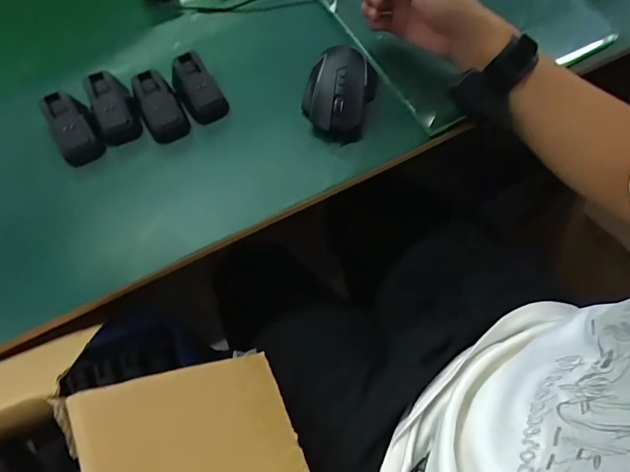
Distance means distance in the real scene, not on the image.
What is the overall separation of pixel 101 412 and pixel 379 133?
37.1 cm

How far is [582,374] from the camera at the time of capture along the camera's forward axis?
1.072 feet

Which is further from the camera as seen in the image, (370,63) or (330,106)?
(370,63)

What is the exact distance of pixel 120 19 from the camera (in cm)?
55.8

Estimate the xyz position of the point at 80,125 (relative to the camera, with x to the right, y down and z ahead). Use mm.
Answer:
(-237, -112, 425)

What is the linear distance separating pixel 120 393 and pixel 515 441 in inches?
11.73

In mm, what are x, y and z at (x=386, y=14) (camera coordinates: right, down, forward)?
(79, -244, 462)

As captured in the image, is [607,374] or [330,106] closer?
[607,374]

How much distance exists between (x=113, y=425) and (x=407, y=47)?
46.0 cm

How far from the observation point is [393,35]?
499mm

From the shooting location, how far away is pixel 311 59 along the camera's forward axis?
0.550m

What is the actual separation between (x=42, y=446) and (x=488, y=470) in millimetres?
345

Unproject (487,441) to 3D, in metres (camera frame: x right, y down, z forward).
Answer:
(0.140, 0.167, 0.342)

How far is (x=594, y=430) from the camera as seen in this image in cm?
27.5

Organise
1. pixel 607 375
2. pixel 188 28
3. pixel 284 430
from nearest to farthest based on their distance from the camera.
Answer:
1. pixel 607 375
2. pixel 284 430
3. pixel 188 28

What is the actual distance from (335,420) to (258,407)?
95 mm

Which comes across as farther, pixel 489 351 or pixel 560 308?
pixel 560 308

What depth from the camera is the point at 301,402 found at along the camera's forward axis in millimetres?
436

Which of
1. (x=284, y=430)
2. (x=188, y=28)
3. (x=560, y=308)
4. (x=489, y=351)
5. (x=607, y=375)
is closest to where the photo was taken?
(x=607, y=375)

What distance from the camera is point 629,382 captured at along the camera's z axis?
0.924ft

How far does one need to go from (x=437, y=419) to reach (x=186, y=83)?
428 millimetres

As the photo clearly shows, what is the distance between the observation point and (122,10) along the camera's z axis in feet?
1.800

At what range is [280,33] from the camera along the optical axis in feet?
1.799
